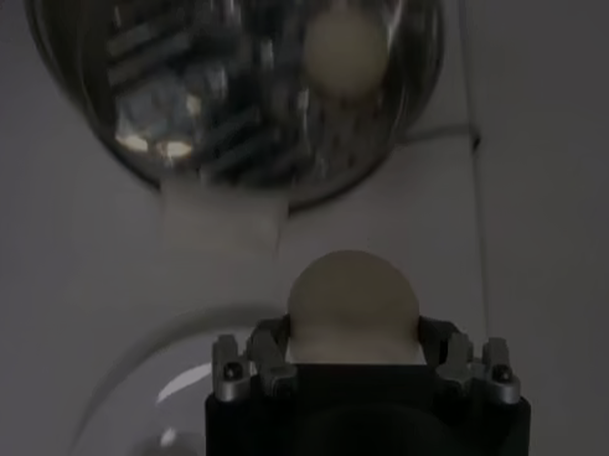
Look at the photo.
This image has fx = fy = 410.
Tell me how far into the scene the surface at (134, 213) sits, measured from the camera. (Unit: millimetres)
Close to 484 mm.

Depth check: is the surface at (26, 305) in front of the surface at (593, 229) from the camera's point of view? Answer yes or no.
yes

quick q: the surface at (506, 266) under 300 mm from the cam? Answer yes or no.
no

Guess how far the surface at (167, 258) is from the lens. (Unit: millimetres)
It's 476 mm away.

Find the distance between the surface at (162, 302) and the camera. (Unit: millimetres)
It's 464 mm away.

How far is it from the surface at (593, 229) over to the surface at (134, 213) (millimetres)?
Straight line: 628 mm.

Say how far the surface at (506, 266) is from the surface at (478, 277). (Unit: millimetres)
~47 mm

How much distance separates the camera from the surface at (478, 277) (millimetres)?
It's about 525 mm away.

